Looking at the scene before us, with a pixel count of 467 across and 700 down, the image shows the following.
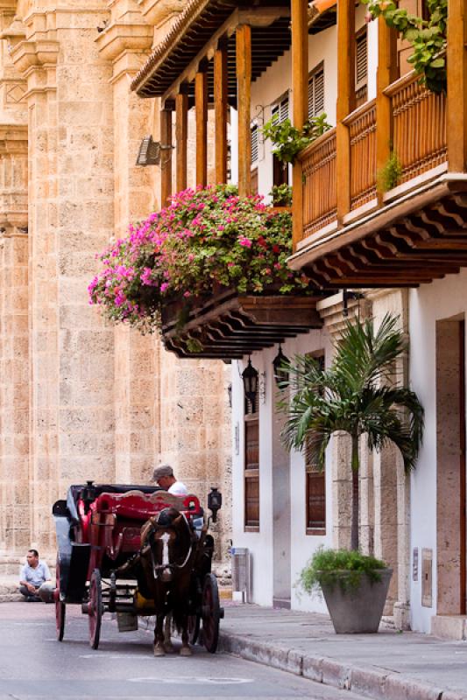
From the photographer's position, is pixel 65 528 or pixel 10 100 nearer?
pixel 65 528

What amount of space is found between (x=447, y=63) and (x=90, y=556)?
6618 mm

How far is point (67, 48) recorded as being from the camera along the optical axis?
36.3 metres

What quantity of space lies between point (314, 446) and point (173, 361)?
9.74m

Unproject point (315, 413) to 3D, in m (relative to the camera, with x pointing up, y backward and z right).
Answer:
(-0.59, -19.88, 0.76)

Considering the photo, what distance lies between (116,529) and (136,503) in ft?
0.96

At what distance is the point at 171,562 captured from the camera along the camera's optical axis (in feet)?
59.4

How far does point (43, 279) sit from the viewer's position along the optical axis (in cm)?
3756

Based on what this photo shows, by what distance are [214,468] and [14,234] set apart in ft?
45.3

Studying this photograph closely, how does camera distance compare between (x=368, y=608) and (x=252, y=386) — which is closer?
(x=368, y=608)

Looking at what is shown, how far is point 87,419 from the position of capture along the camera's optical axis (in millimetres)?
35594

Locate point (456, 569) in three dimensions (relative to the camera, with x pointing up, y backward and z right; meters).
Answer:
(-1.97, -19.23, 2.00)

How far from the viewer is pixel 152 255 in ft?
77.5

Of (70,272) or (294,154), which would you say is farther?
(70,272)

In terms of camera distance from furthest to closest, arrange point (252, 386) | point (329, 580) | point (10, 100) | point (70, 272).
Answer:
point (10, 100) > point (70, 272) > point (252, 386) > point (329, 580)

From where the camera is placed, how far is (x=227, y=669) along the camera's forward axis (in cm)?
1692

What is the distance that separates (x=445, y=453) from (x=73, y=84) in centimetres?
1815

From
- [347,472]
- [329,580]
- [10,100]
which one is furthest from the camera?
[10,100]

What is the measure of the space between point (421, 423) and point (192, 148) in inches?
479

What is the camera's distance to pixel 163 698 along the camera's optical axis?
47.0 feet

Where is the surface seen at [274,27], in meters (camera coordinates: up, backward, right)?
(3.51, -23.30, 0.45)

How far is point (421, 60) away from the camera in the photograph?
50.9ft

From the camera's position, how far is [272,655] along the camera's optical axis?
1753 centimetres
